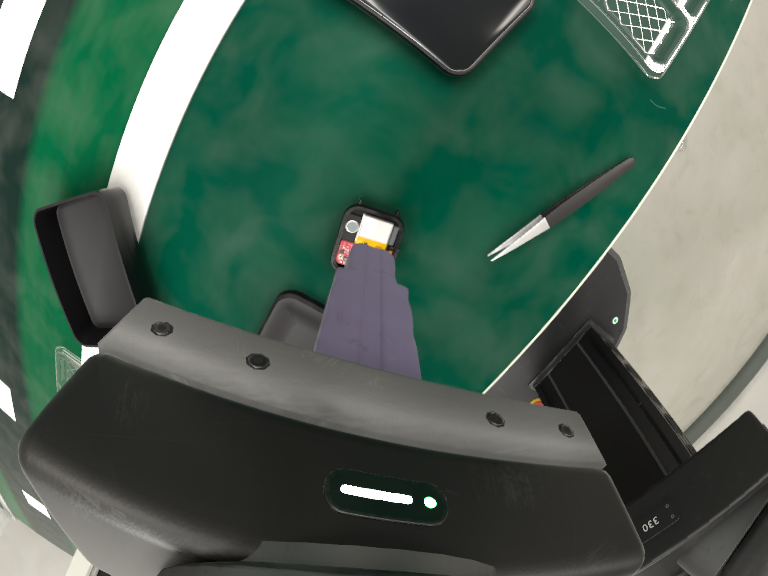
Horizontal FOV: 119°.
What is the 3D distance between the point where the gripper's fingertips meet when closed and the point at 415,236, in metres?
0.050

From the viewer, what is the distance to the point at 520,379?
2.995ft

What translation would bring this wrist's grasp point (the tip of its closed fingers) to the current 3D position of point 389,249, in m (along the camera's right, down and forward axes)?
(0.012, -0.013, 0.031)

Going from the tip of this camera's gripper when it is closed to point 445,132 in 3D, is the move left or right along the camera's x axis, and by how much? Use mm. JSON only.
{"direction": "right", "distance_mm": 43}

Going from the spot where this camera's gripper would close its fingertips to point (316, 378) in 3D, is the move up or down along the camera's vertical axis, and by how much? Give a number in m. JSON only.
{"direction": "down", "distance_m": 0.027}

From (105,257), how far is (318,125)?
7.25 inches

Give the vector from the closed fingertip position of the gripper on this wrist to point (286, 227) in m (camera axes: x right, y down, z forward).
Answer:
(-0.051, -0.027, 0.032)

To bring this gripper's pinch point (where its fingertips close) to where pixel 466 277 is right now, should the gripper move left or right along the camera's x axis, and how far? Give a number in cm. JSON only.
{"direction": "right", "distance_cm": 6.1}

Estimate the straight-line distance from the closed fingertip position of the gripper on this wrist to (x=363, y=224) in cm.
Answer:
3.6

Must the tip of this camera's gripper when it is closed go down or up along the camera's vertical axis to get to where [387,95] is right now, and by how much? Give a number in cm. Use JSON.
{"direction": "up", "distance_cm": 9.6}

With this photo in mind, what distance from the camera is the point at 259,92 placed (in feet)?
0.596

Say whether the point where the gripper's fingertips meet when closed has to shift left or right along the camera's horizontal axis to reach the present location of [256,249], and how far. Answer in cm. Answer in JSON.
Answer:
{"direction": "left", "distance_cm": 7.2}

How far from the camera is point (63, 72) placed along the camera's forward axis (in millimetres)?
160

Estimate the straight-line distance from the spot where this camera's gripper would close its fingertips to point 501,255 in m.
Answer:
0.086

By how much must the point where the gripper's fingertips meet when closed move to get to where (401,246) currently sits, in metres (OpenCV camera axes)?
(0.019, -0.015, 0.039)

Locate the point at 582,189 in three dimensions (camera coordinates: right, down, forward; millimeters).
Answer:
(124, -61, 202)

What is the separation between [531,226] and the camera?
217mm

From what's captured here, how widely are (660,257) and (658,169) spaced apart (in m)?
1.131

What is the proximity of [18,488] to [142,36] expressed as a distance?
37.66 inches

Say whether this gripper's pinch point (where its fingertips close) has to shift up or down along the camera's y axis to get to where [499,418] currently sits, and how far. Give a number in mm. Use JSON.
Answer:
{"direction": "down", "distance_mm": 38}
